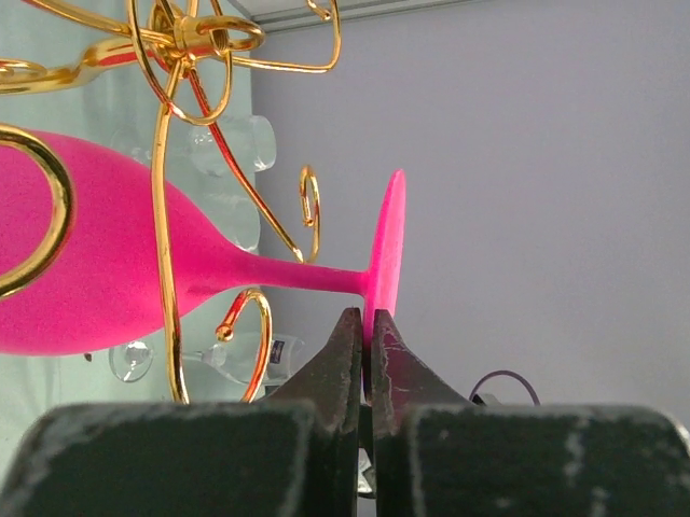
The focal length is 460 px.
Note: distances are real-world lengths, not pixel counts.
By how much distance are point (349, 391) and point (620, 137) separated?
857 mm

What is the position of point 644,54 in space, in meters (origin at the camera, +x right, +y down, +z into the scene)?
(0.504, -0.344, 0.742)

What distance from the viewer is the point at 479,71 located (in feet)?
2.706

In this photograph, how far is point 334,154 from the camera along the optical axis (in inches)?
35.98

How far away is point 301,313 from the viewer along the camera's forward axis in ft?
3.082

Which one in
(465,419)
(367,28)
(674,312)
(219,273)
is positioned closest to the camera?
(465,419)

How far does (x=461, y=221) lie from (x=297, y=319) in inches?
14.90

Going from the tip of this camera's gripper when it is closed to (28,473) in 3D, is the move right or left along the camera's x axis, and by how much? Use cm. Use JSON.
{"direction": "left", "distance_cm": 2.9}

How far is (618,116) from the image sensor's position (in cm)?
75.8

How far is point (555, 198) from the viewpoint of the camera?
2.607 feet

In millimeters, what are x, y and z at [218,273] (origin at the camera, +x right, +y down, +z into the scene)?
(-40, 5, 149)

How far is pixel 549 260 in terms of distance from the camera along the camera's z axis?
0.802m

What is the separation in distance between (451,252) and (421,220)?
8.3cm

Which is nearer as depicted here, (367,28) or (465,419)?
(465,419)

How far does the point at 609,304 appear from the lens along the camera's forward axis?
0.775 metres

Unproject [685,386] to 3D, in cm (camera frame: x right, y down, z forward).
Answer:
(57.9, 21.8, 74.5)

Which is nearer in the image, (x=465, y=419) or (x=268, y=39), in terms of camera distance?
(x=465, y=419)

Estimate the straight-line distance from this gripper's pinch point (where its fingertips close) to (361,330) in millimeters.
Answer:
30

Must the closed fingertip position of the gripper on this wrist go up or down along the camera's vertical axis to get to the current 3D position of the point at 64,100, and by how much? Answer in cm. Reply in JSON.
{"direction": "up", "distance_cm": 18.1}

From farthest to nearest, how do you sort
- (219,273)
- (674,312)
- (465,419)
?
(674,312) → (219,273) → (465,419)

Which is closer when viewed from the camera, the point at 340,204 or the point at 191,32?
the point at 191,32

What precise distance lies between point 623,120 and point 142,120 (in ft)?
2.456

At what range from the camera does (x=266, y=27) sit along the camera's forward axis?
0.927 meters

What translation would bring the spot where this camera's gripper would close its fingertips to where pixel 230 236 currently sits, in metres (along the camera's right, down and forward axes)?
(-0.123, -0.040, 0.330)

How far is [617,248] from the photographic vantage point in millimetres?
768

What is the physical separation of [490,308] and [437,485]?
0.852 metres

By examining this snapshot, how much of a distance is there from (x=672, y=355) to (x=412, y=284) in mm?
463
